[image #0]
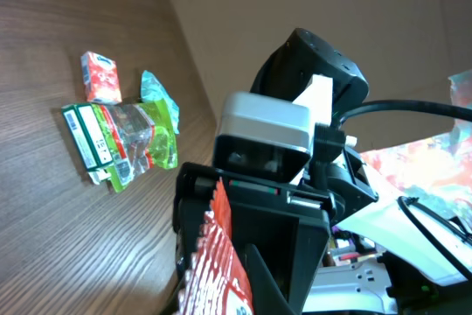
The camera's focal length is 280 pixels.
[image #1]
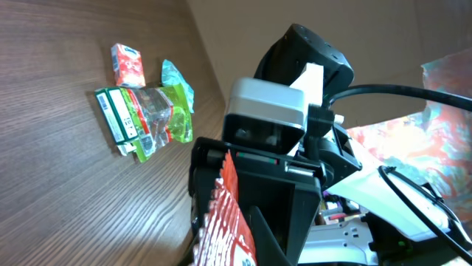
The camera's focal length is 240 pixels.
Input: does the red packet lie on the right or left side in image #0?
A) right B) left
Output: B)
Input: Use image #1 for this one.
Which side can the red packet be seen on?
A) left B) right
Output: A)
